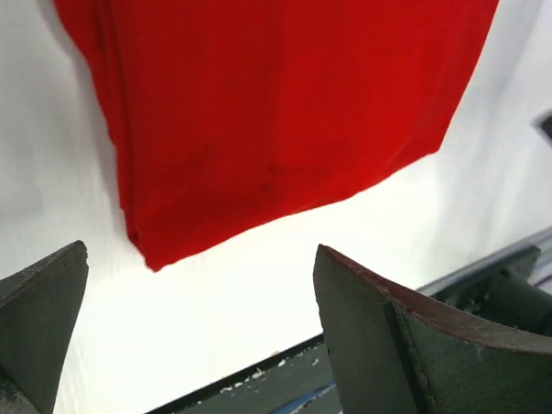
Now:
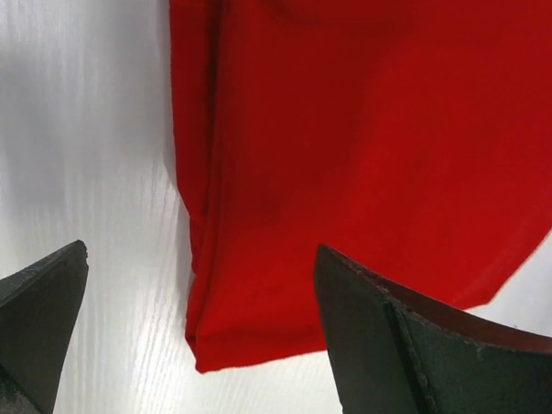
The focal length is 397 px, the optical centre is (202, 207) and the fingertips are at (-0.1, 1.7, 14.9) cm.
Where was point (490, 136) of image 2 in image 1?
out of view
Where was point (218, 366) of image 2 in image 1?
[170, 260]
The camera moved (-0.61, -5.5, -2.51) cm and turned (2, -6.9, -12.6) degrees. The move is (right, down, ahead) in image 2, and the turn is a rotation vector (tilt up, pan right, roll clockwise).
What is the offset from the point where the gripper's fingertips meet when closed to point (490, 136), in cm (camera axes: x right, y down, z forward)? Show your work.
Same point in image 1: out of view, so can't triangulate
Estimated depth ≈ 19.2 cm
Right of the camera ≈ 14.1 cm
Down from the camera ≈ -3.5 cm
Offset = (right, down, depth) - fingertips = (14.1, -3.5, 19.2) - (-0.1, 1.7, 14.9) = (14.2, -5.2, 4.3) cm
Is that point where the fingertips would close? no
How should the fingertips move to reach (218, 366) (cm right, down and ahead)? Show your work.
Same point in image 1: (170, 260)
Lens distortion: small
Corrected for the turn = (170, 260) rotated by (-2, 6.9, 12.6) degrees = (205, 271)
Parallax in y = 271 - 366 = -95 px
Pixels from centre = 271 - 207 = 64 px
Depth = (focal length · move down - pixels from centre · move ahead) / parallax = (397 · (-5.5) - 64 · (-2.51)) / (-95) = (-2183.5 - (-160.64)) / (-95) = -2022.86 / (-95) = 21.3 cm
Right of the camera = (x - centre x) · depth / focal length = (218 - 202) · 21.3 / 397 = 0.9 cm
Down from the camera = (y - centre y) · depth / focal length = (366 - 207) · 21.3 / 397 = 8.5 cm
Offset = (right, down, depth) - fingertips = (0.9, 8.5, 21.3) - (-0.1, 1.7, 14.9) = (1.0, 6.8, 6.4) cm
Is that point where the fingertips would close? no
